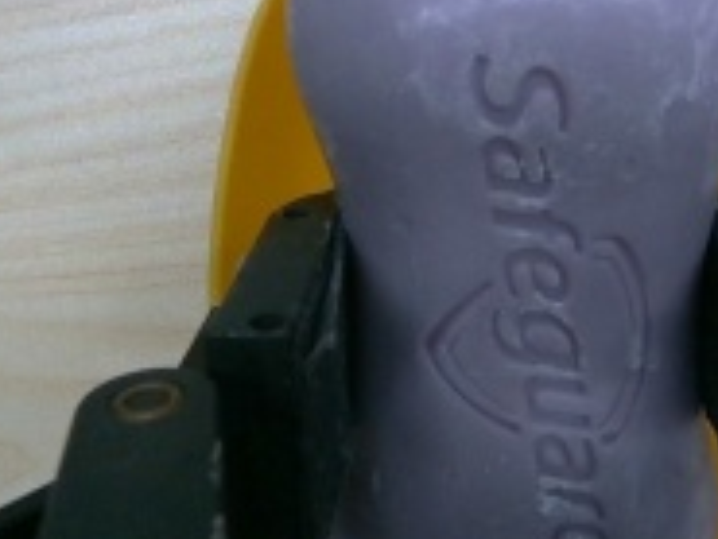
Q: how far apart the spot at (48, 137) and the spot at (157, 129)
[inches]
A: 0.8in
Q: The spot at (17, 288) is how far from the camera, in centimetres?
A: 16.7cm
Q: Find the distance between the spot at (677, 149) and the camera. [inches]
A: 2.9in
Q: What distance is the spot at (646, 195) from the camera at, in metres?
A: 0.075m
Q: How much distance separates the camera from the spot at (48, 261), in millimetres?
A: 165mm
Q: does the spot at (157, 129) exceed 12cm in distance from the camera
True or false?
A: True
